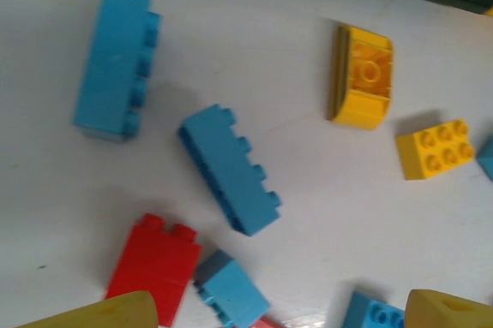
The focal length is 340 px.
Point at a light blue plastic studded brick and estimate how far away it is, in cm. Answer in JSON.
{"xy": [231, 290], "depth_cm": 15.8}
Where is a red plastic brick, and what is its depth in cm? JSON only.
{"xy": [154, 265], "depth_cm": 14.6}
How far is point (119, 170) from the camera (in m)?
0.170
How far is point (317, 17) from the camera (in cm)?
21.5
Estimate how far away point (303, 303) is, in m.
0.207
